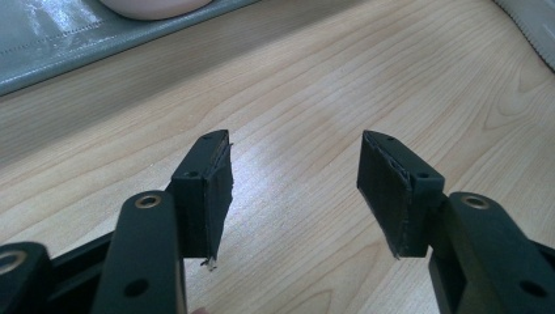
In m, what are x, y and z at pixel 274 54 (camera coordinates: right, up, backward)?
(-0.003, 0.079, -0.217)

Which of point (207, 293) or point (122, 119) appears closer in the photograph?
point (207, 293)

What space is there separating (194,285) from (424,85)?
22.4cm

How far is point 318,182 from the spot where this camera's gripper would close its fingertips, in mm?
67

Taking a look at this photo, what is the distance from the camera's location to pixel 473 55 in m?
0.264

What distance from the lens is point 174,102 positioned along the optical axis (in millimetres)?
182

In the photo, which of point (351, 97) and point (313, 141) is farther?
point (351, 97)

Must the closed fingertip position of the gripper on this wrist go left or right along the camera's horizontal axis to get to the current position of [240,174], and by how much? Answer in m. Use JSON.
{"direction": "left", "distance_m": 0.032}

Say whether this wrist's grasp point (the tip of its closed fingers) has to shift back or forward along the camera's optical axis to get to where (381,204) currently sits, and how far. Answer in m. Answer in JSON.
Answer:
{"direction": "back", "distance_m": 0.019}

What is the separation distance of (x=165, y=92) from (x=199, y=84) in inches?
0.89

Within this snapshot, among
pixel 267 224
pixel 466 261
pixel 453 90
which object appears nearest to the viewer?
pixel 466 261

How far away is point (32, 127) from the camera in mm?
157

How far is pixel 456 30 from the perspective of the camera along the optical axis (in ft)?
0.913

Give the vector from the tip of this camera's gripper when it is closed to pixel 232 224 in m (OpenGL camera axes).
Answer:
(-0.034, -0.035, -0.043)

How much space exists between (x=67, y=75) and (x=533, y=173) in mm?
331

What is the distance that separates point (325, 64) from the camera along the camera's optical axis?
222 mm

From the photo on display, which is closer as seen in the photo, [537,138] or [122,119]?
[122,119]

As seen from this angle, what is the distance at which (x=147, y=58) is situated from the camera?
19.3cm

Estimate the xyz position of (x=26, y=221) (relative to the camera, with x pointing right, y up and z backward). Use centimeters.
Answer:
(-12.1, -3.1, -13.6)

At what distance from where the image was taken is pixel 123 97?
0.176m

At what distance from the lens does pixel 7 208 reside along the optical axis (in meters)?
0.137

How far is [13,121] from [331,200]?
186 millimetres

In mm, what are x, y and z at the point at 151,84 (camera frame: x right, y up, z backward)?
(-82, 47, -184)

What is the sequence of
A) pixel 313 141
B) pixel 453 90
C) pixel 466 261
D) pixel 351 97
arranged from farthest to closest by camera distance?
pixel 453 90, pixel 351 97, pixel 313 141, pixel 466 261

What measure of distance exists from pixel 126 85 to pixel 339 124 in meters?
0.143

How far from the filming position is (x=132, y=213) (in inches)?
2.78

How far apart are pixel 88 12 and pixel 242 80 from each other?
0.387ft
